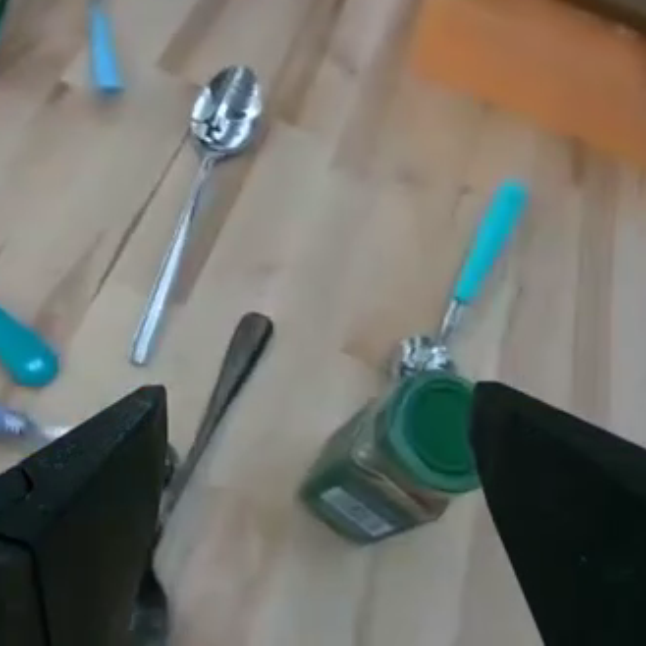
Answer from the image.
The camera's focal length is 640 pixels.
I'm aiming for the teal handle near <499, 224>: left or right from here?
Right, judging by the image.
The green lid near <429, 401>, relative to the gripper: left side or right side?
Should be right.
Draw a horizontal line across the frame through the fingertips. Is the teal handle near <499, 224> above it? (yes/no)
Yes.
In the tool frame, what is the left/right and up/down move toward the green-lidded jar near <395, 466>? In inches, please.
It's 1.4 inches right and 3.0 inches down in the gripper's frame.
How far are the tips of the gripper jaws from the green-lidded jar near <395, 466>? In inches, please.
Around 4.9 inches, I'd say.
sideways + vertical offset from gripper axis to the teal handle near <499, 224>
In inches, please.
The in-plane displacement from the gripper axis to the teal handle near <499, 224> amounts to 5.5 inches right and 1.5 inches down.
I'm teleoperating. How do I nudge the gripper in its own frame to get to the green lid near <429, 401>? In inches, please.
Using the gripper's own axes, the move from the fingertips to the green lid near <429, 401> is 1.9 inches right, 2.2 inches down and 4.0 inches forward.
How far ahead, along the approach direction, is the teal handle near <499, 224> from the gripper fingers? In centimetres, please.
The teal handle near <499, 224>: 30.0 centimetres.
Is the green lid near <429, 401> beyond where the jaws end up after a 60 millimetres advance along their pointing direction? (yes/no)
Yes
